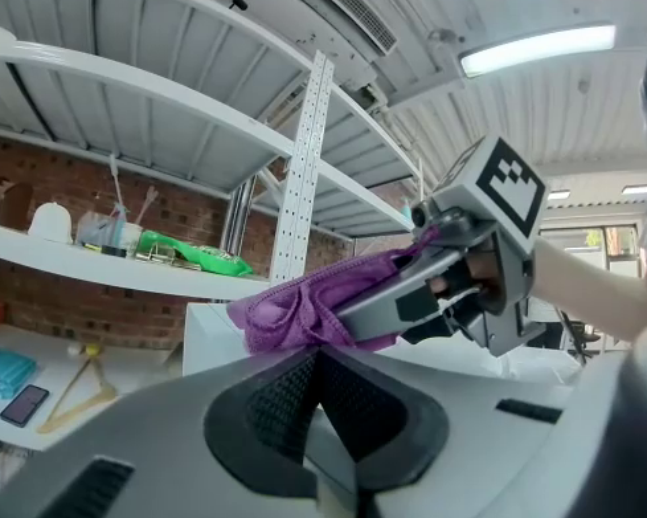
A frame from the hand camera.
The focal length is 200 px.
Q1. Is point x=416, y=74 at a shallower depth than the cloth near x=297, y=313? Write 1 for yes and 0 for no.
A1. 0

